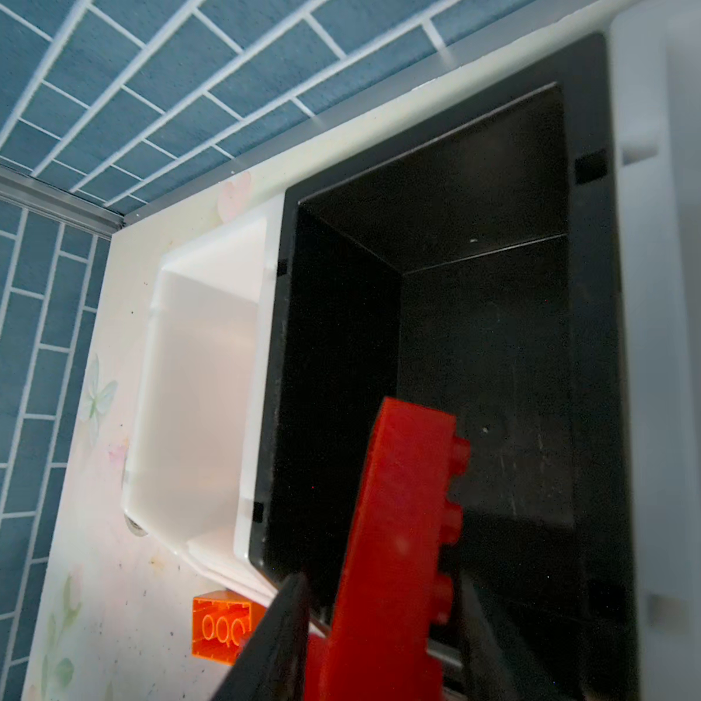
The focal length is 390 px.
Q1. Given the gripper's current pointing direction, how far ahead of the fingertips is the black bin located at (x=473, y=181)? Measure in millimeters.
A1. 93 millimeters

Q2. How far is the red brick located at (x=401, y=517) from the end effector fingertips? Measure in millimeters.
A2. 27 millimeters

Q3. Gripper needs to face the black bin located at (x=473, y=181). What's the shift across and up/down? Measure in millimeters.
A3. Right 36 millimeters, up 79 millimeters

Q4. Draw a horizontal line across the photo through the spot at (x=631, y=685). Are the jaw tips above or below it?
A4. Above

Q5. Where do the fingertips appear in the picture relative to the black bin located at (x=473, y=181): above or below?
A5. Below

